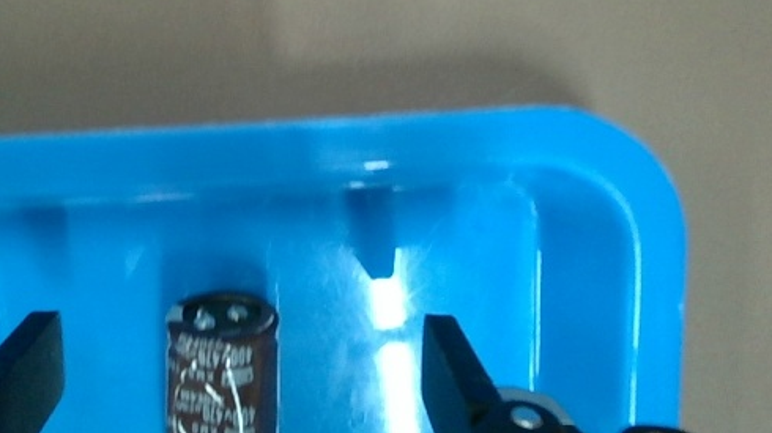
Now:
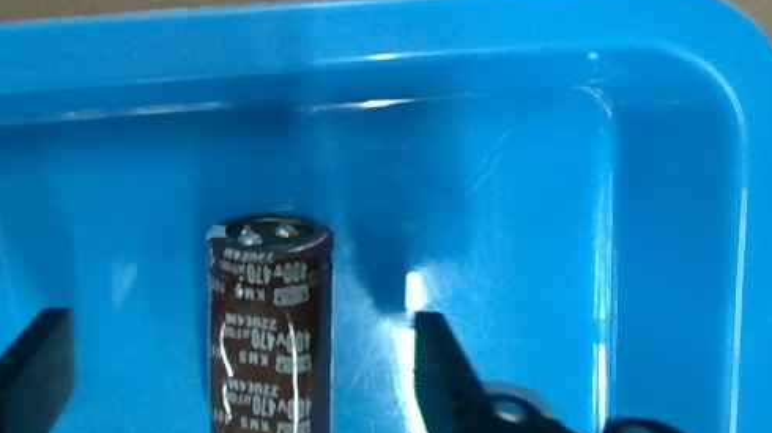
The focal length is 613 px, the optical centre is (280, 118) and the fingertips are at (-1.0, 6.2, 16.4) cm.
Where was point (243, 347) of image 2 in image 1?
[195, 420]
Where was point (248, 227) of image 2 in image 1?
[203, 308]
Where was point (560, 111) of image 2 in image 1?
[487, 206]
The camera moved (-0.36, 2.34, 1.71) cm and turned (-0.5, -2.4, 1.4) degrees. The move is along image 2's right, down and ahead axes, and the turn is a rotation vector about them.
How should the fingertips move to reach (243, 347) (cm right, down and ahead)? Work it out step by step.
In image 1: (195, 420)
Lens distortion: small
With the camera's turn undone = (195, 420) rotated by (0.5, 2.4, -1.4) degrees = (229, 414)
Disparity in y = 414 − 347 = 67 px
Pixels from centre = 414 − 118 = 296 px
Depth = (focal length × move down − pixels from centre × move ahead) / disparity = (613 × 2.34 − 296 × 1.71) / 67 = (1434.42 − 506.16) / 67 = 928.26 / 67 = 13.9 cm
Right of the camera = (x − centre x) × depth / focal length = (243 − 280) × 13.9 / 613 = -0.8 cm
Down from the camera = (y − centre y) × depth / focal length = (347 − 118) × 13.9 / 613 = 5.2 cm
From the fingertips = (right, down, depth) − fingertips = (-0.8, 5.2, 13.9) − (-1.0, 6.2, 16.4) = (0.2, -1.0, -2.5) cm
Between the fingers? maybe
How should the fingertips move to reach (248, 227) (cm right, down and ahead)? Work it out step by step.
In image 1: (203, 308)
Lens distortion: small
With the camera's turn undone = (203, 308) rotated by (0.5, 2.4, -1.4) degrees = (234, 303)
Disparity in y = 303 − 227 = 76 px
Pixels from centre = 303 − 118 = 185 px
Depth = (focal length × move down − pixels from centre × move ahead) / disparity = (613 × 2.34 − 185 × 1.71) / 76 = (1434.42 − 316.35) / 76 = 1118.07 / 76 = 14.7 cm
Right of the camera = (x − centre x) × depth / focal length = (248 − 280) × 14.7 / 613 = -0.8 cm
Down from the camera = (y − centre y) × depth / focal length = (227 − 118) × 14.7 / 613 = 2.6 cm
From the fingertips = (right, down, depth) − fingertips = (-0.8, 2.6, 14.7) − (-1.0, 6.2, 16.4) = (0.2, -3.6, -1.7) cm
Between the fingers? no
